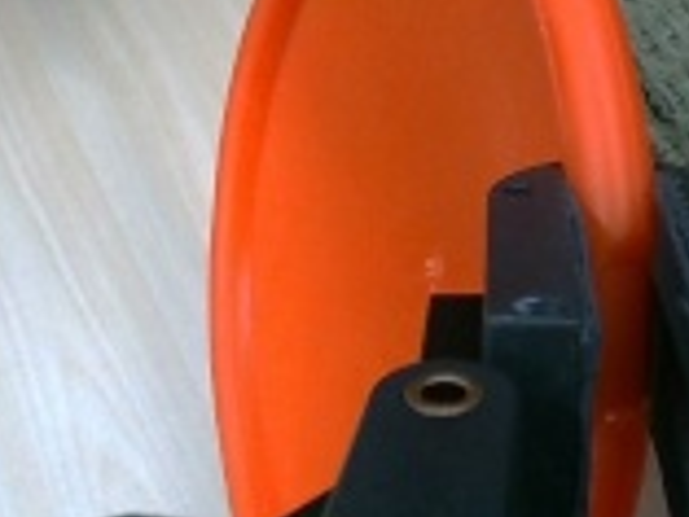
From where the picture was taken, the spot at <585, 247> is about 8.6 centimeters away.
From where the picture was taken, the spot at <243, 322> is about 25.9 centimeters away.
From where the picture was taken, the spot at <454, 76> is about 17.9 centimeters away.
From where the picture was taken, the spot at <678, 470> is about 8.1 centimeters away.
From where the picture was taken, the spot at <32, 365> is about 37.9 centimeters away.
